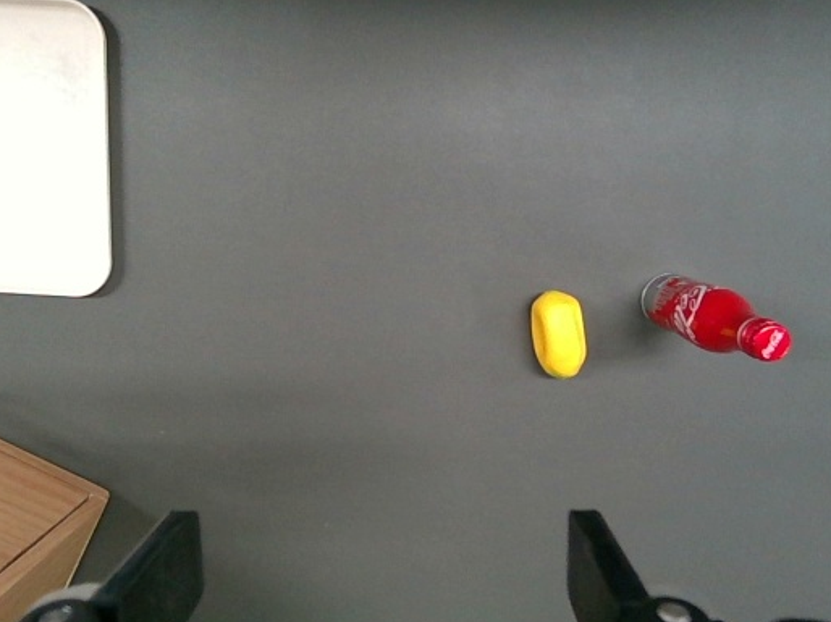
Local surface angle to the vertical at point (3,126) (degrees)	90°
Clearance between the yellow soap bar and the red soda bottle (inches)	2.3 inches
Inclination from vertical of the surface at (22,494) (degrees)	4°
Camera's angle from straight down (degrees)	10°
